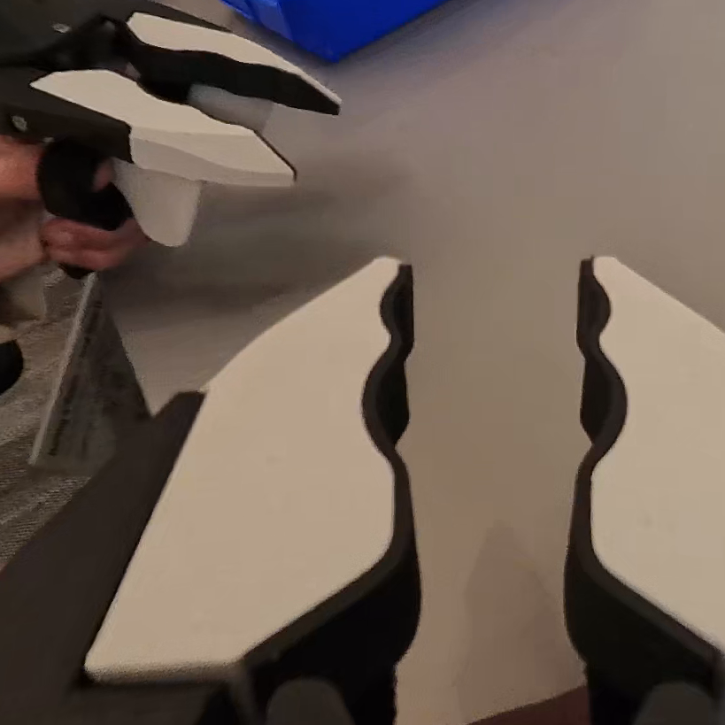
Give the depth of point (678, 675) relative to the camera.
2.5 in

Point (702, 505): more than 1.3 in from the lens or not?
yes

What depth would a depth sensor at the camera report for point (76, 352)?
26.4 in

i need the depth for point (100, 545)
3.2 in

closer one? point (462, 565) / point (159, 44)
point (462, 565)

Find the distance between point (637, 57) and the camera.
13.6 in

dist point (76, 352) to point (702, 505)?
25.8 in

